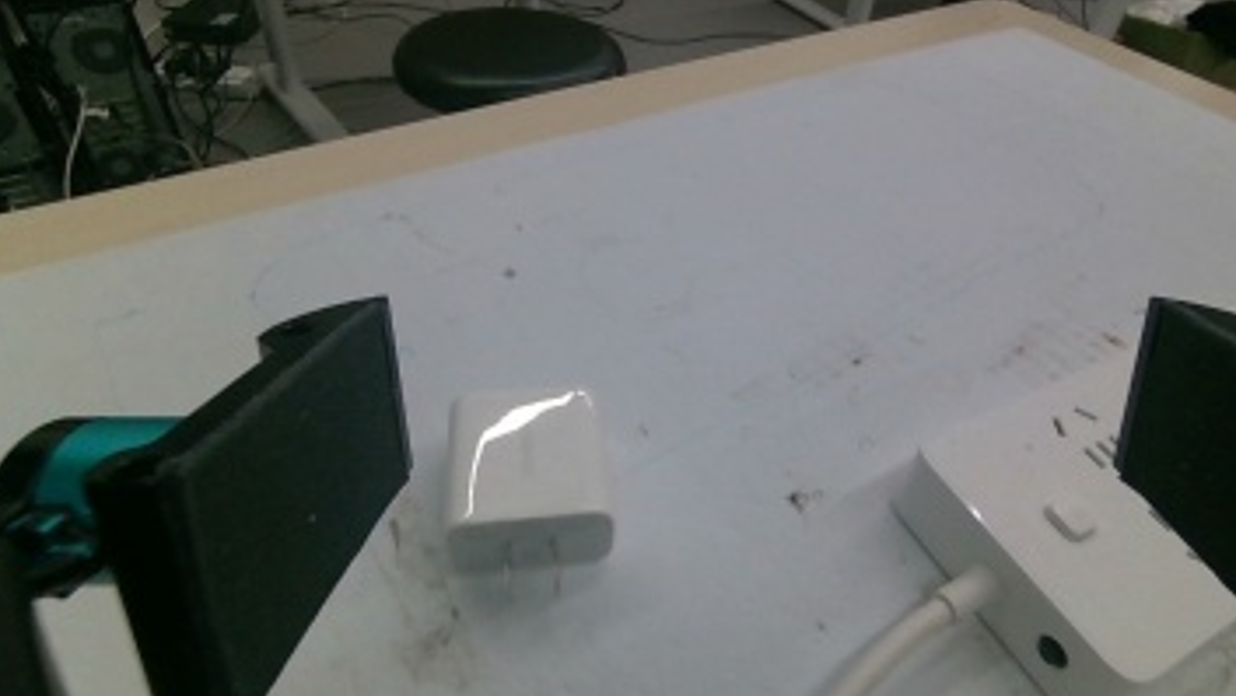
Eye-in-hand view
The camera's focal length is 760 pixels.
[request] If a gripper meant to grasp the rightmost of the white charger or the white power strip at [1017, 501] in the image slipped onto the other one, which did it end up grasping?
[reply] the white charger
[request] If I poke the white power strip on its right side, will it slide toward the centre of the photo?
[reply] yes
